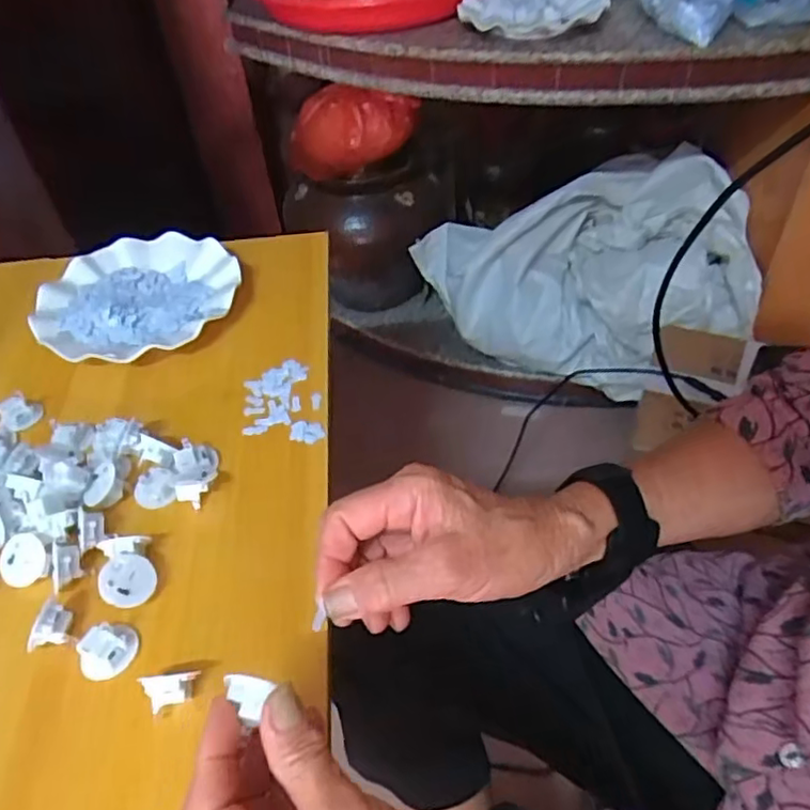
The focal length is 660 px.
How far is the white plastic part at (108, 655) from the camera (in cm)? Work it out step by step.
Edges: (75, 648), (139, 648)
Physical size: about 3.7 cm
Size in the image = 139 - 75 = 64 px
Depth = focal length * physical size / size in the image = 660 * 3.7 / 64 = 38.2 cm
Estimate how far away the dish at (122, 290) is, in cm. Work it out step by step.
Edges: (29, 329), (241, 267)
Physical size: about 20.5 cm
Size in the image = sqrt((241 - 29)^2 + (329 - 267)^2) = 221 px
Depth = focal length * physical size / size in the image = 660 * 20.5 / 221 = 61.2 cm
